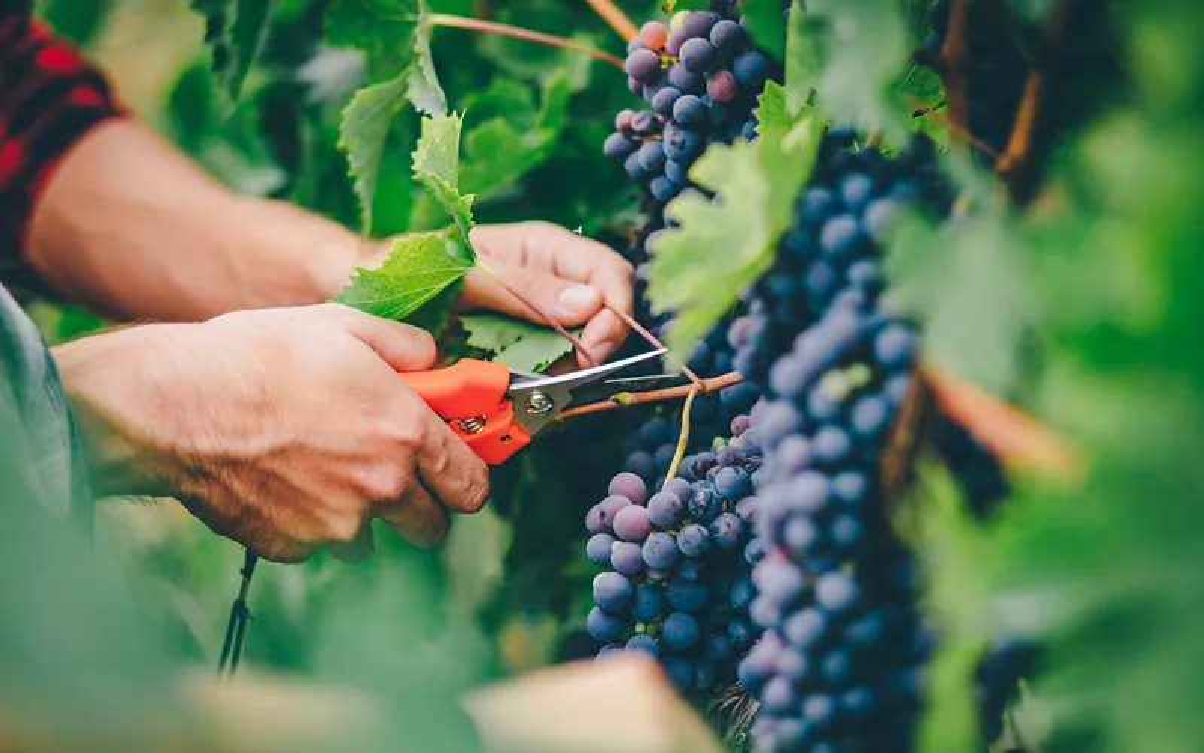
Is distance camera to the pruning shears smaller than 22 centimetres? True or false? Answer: false
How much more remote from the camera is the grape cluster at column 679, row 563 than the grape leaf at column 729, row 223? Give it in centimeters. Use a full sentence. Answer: In this image, the grape cluster at column 679, row 563 is behind the grape leaf at column 729, row 223 by roughly 7.9 centimetres.
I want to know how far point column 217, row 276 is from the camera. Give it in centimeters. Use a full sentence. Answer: In this image, the depth of point column 217, row 276 is roughly 69.2 centimetres.
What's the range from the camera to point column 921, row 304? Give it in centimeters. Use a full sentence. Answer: From the viewpoint of this photo, point column 921, row 304 is 34.9 centimetres away.
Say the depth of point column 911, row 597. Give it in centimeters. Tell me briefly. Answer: The scene depth at point column 911, row 597 is 36.4 centimetres.
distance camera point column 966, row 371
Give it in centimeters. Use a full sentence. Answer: In camera coordinates, point column 966, row 371 has a depth of 34.0 centimetres.
